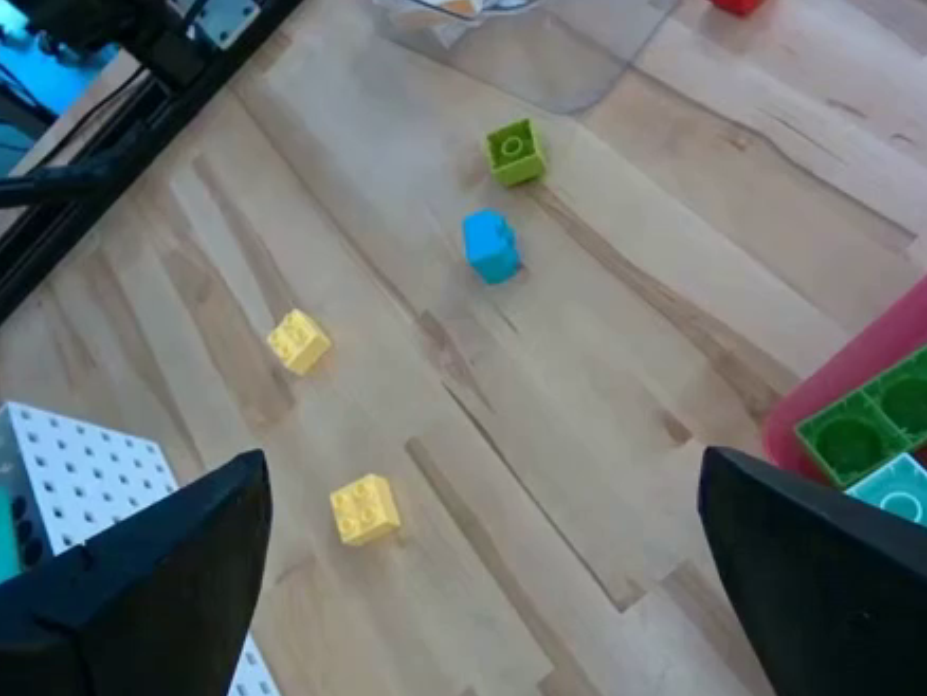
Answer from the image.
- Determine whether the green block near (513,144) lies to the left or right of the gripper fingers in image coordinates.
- right
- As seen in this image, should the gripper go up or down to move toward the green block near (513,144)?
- up
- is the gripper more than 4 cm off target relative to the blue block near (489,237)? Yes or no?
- no
